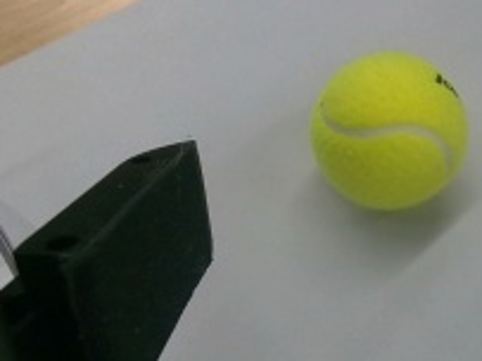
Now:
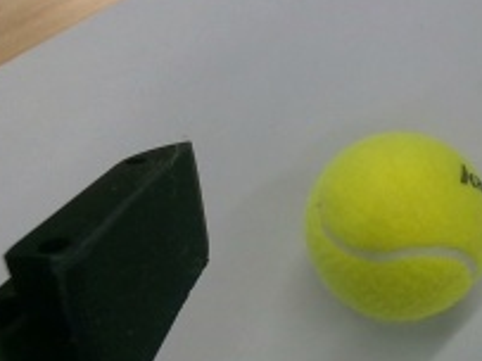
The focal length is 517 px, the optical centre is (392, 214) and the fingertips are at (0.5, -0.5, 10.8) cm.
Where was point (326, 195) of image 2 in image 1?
[327, 95]
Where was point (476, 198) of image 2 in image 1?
[448, 96]
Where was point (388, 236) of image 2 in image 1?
[375, 116]
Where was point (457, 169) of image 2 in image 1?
[433, 75]
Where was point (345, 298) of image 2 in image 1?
[342, 180]
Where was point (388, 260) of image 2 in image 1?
[375, 135]
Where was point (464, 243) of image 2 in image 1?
[438, 125]
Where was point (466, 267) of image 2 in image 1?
[441, 149]
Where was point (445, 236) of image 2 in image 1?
[421, 116]
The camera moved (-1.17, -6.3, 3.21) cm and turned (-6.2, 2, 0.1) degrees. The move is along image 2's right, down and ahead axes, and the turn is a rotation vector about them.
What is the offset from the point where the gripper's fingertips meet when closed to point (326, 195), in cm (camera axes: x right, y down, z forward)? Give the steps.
Match in image 1: (327, 95)
Lens distortion: small
Without the rotation = (327, 95) rotated by (6.2, -2, -0.1) degrees = (306, 34)
Shift in y = 34 − 195 = -161 px
Pixels from centre = 34 − 214 = -180 px
Depth = (focal length × move down − pixels from centre × move ahead) / shift = (517 × (-6.3) − (-180) × 3.21) / (-161) = (-3257.1 − (-577.8)) / (-161) = -2679.3 / (-161) = 16.6 cm
Right of the camera = (x − centre x) × depth / focal length = (326 − 392) × 16.6 / 517 = -2.1 cm
Down from the camera = (y − centre y) × depth / focal length = (195 − 214) × 16.6 / 517 = -0.6 cm
Offset = (right, down, depth) − fingertips = (-2.1, -0.6, 16.6) − (0.5, -0.5, 10.8) = (-2.6, -0.1, 5.8) cm
If I closed now, would that point be between the fingertips? no
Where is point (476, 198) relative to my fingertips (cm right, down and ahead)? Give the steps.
Match in image 1: (448, 96)
Lens distortion: small
Without the rotation = (448, 96) rotated by (6.2, -2, -0.1) degrees = (431, 36)
Shift in y = 36 − 198 = -162 px
Pixels from centre = 36 − 214 = -178 px
Depth = (focal length × move down − pixels from centre × move ahead) / shift = (517 × (-6.3) − (-178) × 3.21) / (-162) = (-3257.1 − (-571.38)) / (-162) = -2685.72 / (-162) = 16.6 cm
Right of the camera = (x − centre x) × depth / focal length = (476 − 392) × 16.6 / 517 = 2.7 cm
Down from the camera = (y − centre y) × depth / focal length = (198 − 214) × 16.6 / 517 = -0.5 cm
Offset = (right, down, depth) − fingertips = (2.7, -0.5, 16.6) − (0.5, -0.5, 10.8) = (2.2, 0.0, 5.8) cm
If I closed now, would that point be between the fingertips? no
